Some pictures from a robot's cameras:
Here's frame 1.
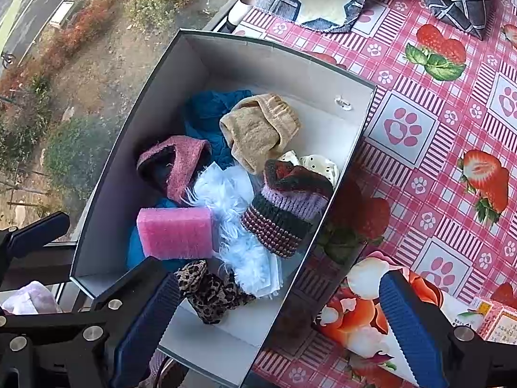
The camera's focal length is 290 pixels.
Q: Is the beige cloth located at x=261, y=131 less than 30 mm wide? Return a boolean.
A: False
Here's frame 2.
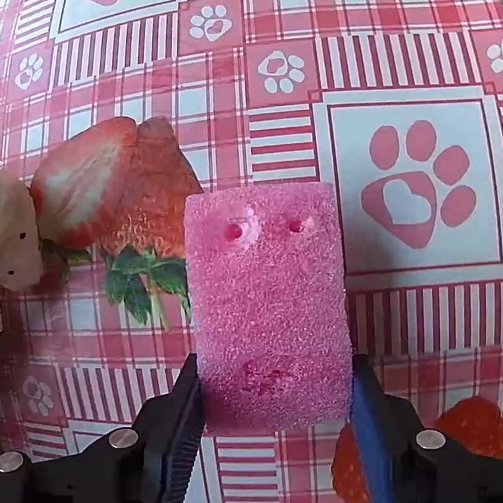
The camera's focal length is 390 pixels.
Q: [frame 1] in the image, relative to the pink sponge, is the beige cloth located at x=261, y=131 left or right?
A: Right.
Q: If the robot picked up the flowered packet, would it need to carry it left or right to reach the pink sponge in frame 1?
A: Left.
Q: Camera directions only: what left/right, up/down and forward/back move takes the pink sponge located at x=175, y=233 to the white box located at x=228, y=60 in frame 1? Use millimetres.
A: Right by 38 mm, up by 182 mm, forward by 46 mm.
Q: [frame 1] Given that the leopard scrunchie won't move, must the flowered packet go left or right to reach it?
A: Left.
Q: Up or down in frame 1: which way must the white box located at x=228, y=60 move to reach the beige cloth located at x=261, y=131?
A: Down.
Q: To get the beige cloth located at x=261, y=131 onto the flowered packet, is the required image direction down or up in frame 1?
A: Down.
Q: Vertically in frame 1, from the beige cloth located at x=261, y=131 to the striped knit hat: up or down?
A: Down.
